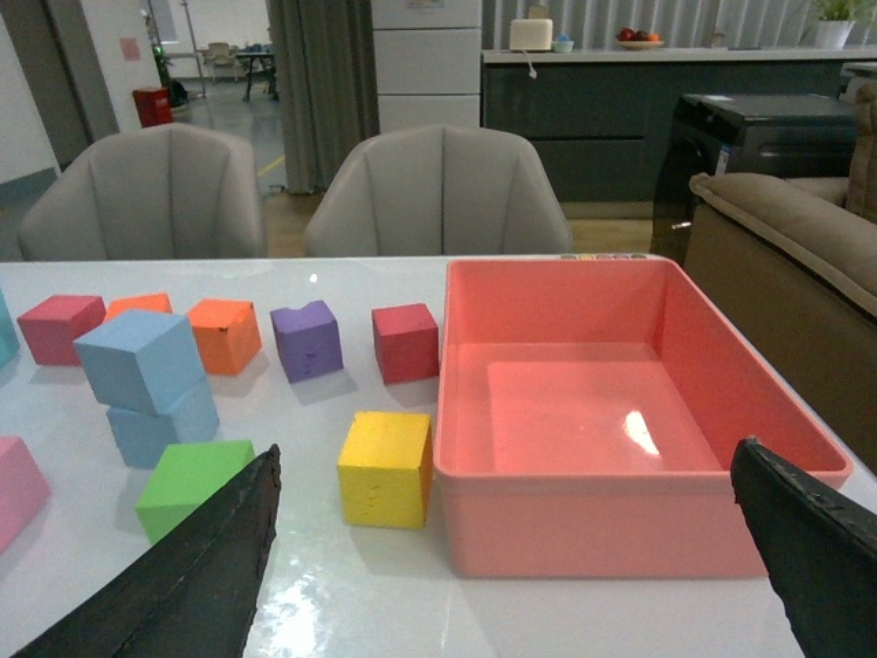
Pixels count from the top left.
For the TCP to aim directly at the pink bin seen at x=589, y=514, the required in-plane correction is 8 centimetres to the right and 19 centimetres down.
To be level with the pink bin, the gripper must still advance 15 centimetres.
